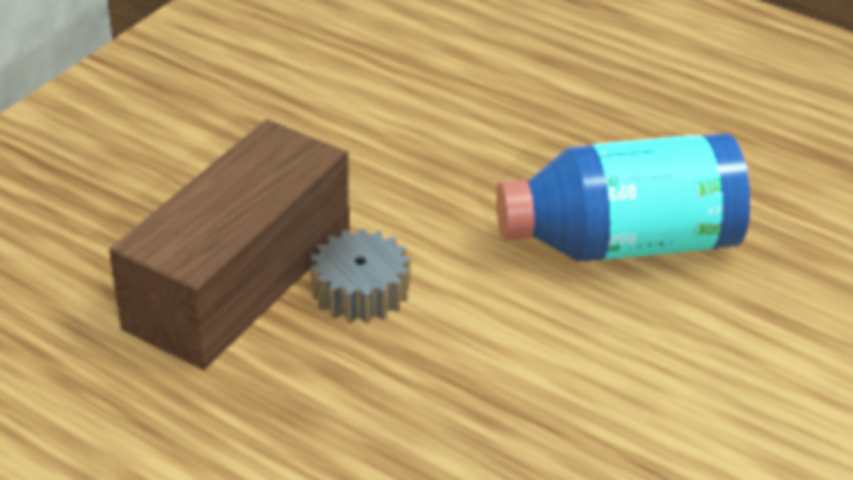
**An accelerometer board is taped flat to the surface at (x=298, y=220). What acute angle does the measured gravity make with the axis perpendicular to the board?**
Approximately 90 degrees

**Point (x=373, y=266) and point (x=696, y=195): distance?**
Approximately 16 centimeters

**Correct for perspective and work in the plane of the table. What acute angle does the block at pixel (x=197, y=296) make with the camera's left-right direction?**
Approximately 58 degrees

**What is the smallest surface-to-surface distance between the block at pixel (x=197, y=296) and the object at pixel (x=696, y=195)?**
Approximately 8 centimeters

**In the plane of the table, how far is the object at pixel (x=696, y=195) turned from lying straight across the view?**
Approximately 10 degrees

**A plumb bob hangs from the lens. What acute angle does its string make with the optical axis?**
Approximately 49 degrees

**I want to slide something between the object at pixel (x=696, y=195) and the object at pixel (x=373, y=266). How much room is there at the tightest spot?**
Approximately 5 centimeters

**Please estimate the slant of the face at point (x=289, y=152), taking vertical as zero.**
Approximately 90 degrees

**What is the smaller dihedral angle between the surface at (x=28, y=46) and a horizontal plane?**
Approximately 90 degrees

